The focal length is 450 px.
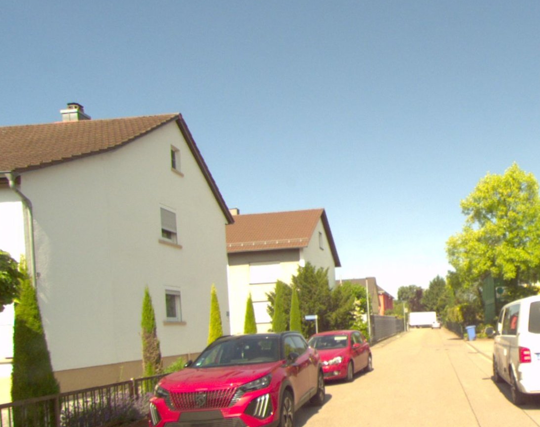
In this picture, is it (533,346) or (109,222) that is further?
(109,222)

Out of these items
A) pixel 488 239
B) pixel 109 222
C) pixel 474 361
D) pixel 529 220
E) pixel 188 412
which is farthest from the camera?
pixel 488 239

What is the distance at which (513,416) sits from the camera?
253 inches

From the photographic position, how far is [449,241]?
98.7ft

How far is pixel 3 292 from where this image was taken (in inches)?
221

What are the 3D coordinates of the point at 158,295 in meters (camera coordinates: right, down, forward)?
(-3.35, 2.71, 16.20)

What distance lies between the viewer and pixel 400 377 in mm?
12723

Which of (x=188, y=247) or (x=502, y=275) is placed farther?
(x=502, y=275)

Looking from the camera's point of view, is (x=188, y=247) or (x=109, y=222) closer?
(x=109, y=222)

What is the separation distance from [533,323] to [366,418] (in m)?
3.36

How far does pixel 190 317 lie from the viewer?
17560mm

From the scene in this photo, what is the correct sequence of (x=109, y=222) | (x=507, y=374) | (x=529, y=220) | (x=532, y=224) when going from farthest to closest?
(x=532, y=224) → (x=529, y=220) → (x=109, y=222) → (x=507, y=374)

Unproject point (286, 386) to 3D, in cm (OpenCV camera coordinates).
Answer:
(20, 245, 648)

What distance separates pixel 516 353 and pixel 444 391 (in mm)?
3961

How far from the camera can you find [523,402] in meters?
5.93

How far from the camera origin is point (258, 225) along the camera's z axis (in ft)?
122

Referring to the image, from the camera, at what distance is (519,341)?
20.6 feet

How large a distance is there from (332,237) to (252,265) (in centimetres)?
887

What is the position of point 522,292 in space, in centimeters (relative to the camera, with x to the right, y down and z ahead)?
(1775, 498, 2854)

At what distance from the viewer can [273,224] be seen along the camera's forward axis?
3670cm

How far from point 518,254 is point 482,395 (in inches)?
803

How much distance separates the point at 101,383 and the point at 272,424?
873cm

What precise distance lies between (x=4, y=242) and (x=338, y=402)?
7995mm
